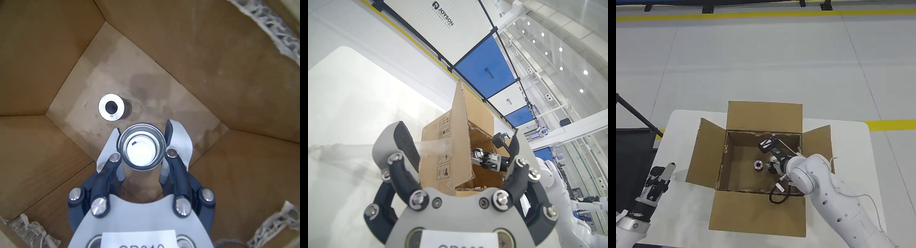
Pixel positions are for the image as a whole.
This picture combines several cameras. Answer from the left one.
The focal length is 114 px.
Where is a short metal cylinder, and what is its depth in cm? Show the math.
Location: (114, 109)
Endpoints: (115, 94), (115, 120)
Size in pixels = 120 − 94 = 26 px
Physical size ≈ 3.7 cm
Distance from the camera = focal length × physical size / size in pixels = 114 × 3.7 / 26 = 16.2 cm
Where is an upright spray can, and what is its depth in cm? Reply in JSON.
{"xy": [140, 148], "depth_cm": 9.2}
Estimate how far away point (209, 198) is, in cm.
6.6
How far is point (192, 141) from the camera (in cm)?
20.2
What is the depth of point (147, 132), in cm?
9.4
